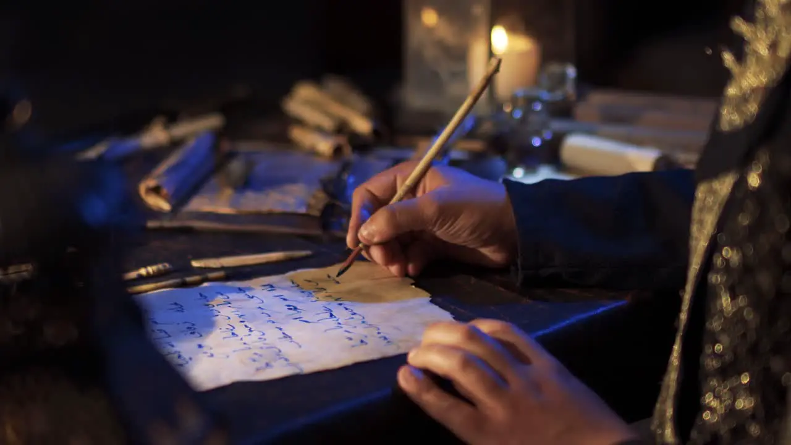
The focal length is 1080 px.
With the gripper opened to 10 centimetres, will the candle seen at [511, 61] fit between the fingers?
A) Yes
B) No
A)
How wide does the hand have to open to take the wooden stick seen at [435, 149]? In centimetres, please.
0.6 centimetres
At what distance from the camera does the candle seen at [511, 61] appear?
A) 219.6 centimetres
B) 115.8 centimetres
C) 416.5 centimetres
B)
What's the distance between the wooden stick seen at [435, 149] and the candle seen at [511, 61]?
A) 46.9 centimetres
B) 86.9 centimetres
A)
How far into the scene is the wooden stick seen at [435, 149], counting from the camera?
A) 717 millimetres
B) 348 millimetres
A)
